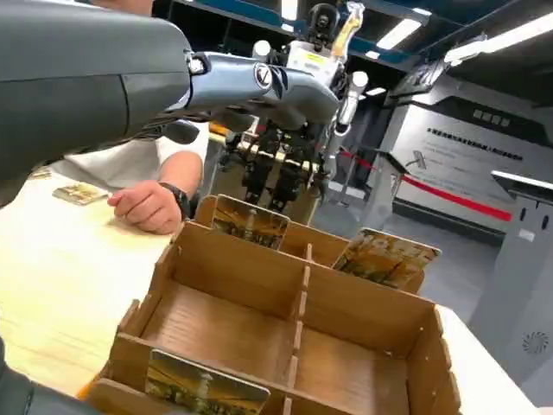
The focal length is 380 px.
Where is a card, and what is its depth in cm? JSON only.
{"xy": [250, 222], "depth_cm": 27.7}
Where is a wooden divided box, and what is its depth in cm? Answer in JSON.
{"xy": [328, 337], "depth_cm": 29.9}
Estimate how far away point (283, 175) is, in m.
2.27
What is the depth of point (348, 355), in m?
0.28
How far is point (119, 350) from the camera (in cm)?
19.4
